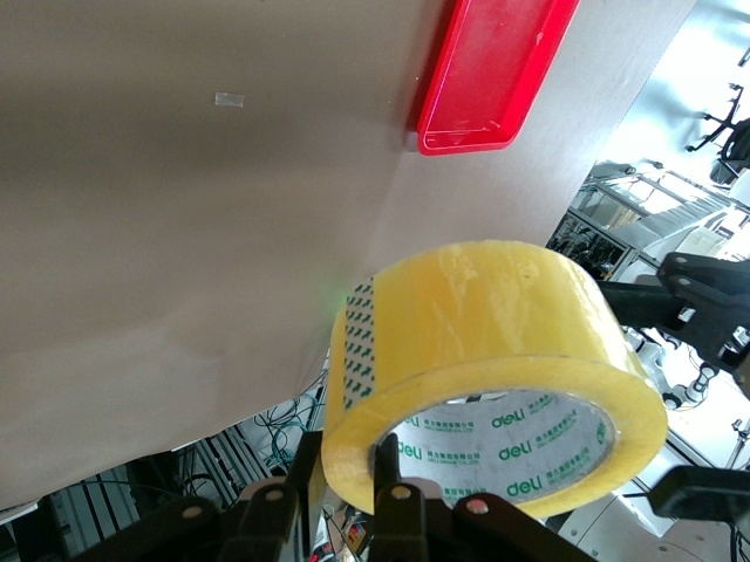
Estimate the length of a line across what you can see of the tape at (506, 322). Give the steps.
Real span ~ 8.9 cm
Edge pixels: (329, 373), (650, 383)
Apparent span = sqrt((650 - 329)**2 + (383 - 373)**2) = 321 px
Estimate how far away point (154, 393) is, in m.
0.688
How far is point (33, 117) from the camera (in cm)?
37.7
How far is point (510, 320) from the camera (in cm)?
11.5
